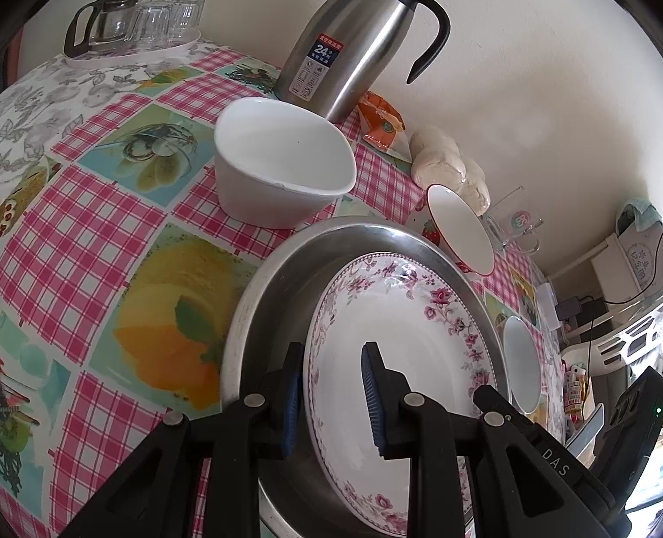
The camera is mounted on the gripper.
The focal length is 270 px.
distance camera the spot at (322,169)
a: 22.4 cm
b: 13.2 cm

a

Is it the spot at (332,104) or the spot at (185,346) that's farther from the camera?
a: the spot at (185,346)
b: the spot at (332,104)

b

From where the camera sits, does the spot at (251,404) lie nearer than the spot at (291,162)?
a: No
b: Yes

b

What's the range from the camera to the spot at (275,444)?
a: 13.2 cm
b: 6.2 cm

b

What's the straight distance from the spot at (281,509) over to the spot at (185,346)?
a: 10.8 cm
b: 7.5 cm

a

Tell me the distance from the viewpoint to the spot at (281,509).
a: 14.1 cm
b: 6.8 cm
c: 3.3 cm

b

